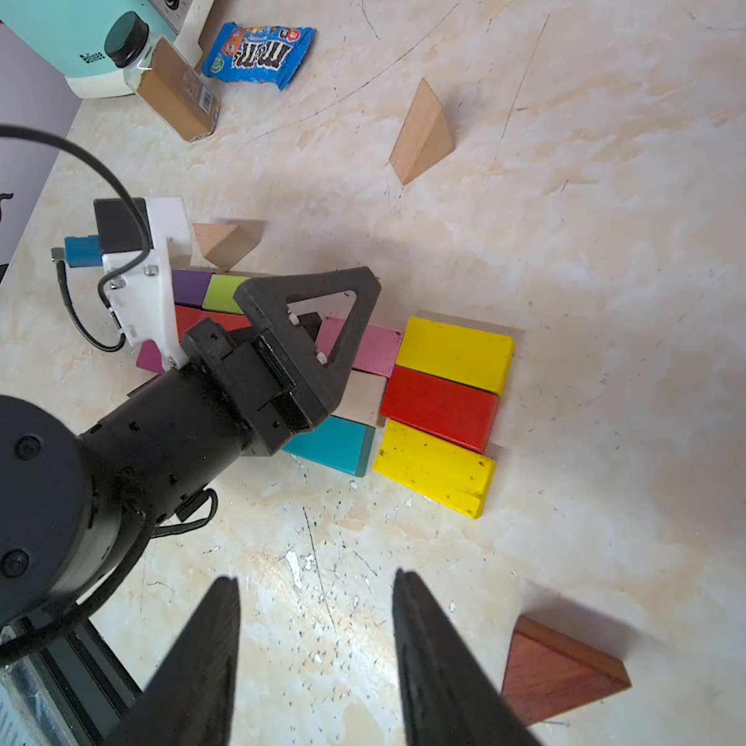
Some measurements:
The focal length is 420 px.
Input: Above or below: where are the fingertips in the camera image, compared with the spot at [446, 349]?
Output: In the camera image, the fingertips are below the spot at [446, 349].
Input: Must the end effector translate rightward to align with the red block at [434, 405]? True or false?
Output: true
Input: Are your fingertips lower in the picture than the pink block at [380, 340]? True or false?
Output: True.
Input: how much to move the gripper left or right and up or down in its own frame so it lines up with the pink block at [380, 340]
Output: You'd move 4.1 centimetres right and 2.3 centimetres down.
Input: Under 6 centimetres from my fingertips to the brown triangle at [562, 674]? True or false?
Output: false
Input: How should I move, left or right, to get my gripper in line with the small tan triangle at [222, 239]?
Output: The small tan triangle at [222, 239]? left.
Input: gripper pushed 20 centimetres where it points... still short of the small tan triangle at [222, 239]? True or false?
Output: true
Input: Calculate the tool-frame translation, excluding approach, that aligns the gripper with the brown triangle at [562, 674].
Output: Shift 10.3 centimetres right and 10.0 centimetres down.
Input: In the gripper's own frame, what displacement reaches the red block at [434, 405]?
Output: Move the gripper 6.8 centimetres right, 4.3 centimetres down and 14.4 centimetres forward.
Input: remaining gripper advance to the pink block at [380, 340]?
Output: About 18.4 centimetres.
